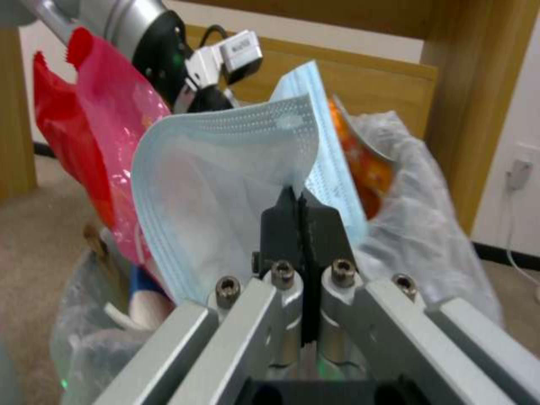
Looking through the camera, the mask at (225, 192) is about 6.1 inches away.
Measured in 3D, the distance from the spot at (527, 26) to the mask at (225, 192) is 22.3 inches.
The segment joining the spot at (491, 255) and the spot at (517, 226) has a length of 5.0 inches.
The real-world distance between the spot at (478, 145) and the spot at (469, 35) is approximately 7.1 inches.
From the viewpoint of this photo, the spot at (296, 55) is 19.3 inches away.
The spot at (527, 26) has a depth from the camera of 17.4 inches.
